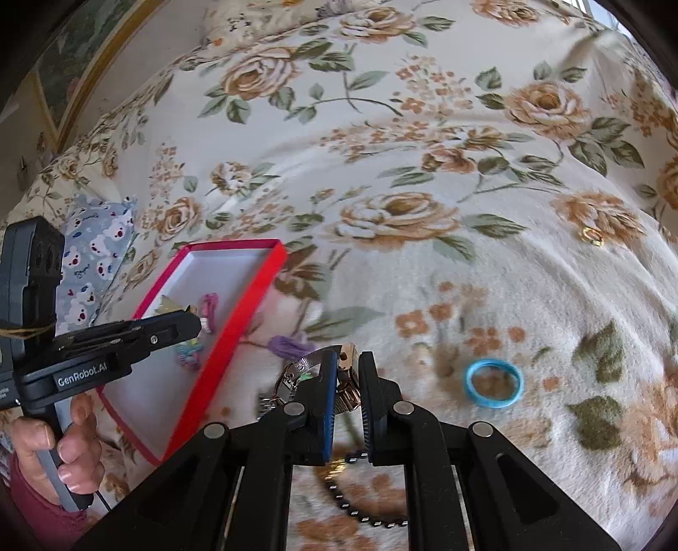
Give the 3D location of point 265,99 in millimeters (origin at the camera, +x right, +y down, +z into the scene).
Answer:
(-159, -387, 408)

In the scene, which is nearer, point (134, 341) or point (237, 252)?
point (134, 341)

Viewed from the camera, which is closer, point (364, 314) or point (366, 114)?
point (364, 314)

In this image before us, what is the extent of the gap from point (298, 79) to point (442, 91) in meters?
0.276

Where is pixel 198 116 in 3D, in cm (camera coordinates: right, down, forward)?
(-33.0, -39.3, 42.2)

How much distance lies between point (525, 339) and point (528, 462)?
13.6 cm

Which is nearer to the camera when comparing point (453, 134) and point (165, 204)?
point (453, 134)

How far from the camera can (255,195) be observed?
18.98 inches

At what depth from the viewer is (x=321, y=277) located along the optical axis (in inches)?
10.74

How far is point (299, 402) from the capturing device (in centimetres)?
7.8

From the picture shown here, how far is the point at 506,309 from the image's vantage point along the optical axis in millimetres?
174

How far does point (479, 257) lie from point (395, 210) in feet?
0.405

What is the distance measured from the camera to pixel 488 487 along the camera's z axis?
0.041m

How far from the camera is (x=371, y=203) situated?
1.061 feet

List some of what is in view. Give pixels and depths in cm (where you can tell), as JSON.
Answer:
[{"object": "blue patterned cloth", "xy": [98, 250]}, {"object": "dark bead bracelet", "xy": [360, 513]}, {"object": "metal wristwatch", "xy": [348, 382], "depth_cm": 11.1}, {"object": "small gold ring", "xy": [592, 236]}, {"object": "red box", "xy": [237, 254], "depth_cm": 34.9}, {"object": "purple hair tie", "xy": [290, 344]}]

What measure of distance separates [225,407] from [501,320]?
24.0 cm

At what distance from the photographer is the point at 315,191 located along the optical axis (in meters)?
0.401

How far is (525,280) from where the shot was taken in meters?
0.181
